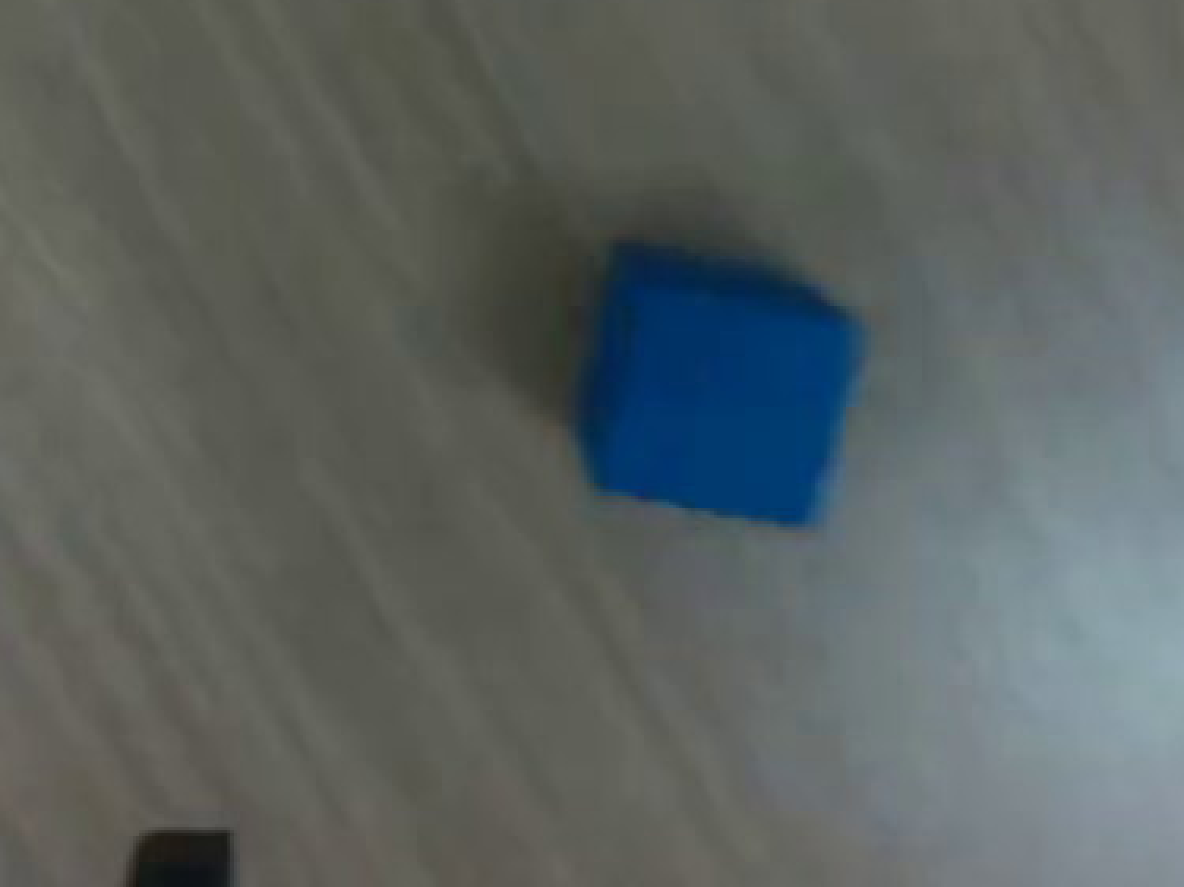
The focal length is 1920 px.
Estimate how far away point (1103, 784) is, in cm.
25.1
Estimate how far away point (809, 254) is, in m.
0.239
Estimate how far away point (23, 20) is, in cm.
23.4
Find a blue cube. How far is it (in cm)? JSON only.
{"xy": [724, 364], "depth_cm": 21.5}
